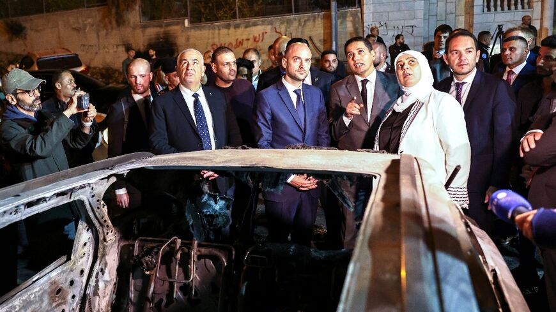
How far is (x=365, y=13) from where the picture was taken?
548 inches

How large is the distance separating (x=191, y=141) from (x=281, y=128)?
81 cm

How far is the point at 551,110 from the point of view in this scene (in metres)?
3.69

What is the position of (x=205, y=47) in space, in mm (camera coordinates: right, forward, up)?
(-2739, 16578, 4102)

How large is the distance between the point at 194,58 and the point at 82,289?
225 centimetres

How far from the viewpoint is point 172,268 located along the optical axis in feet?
8.63

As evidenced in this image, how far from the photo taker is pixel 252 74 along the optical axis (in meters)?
6.57

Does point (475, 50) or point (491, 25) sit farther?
point (491, 25)

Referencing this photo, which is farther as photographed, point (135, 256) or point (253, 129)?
point (253, 129)

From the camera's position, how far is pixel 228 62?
475cm

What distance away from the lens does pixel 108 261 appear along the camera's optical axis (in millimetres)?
2588

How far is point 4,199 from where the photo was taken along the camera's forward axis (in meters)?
1.90

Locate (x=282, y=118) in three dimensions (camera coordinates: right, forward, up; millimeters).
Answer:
(35, 3729, 315)

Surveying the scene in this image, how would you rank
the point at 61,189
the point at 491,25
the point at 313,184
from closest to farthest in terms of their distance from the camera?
the point at 61,189 < the point at 313,184 < the point at 491,25

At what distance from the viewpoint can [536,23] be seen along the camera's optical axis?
1255 cm

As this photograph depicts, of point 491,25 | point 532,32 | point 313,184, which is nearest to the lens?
point 313,184

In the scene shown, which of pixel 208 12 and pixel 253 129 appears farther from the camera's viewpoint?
pixel 208 12

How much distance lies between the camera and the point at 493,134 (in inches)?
139

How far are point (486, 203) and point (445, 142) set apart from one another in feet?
2.58

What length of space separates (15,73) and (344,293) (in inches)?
139

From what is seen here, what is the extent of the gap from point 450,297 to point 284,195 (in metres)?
2.33

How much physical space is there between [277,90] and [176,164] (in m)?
1.60

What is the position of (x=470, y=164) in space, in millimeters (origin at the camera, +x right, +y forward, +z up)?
(1450, 3314, -68)
